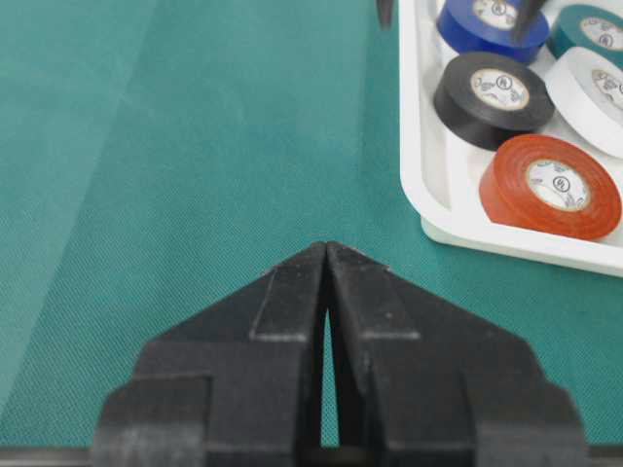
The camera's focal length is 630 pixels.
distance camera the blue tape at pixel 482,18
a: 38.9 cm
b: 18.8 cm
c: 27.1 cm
a
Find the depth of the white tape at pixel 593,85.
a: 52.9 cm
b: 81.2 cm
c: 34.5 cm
c
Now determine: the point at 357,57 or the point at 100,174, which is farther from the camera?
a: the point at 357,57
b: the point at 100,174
a
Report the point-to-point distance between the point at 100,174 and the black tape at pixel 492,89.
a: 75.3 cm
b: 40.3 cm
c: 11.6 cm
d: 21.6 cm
d
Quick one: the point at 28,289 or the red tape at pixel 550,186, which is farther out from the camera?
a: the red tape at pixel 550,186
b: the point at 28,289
a
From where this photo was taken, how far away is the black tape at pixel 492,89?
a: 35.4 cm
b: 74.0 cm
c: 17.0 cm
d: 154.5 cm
a
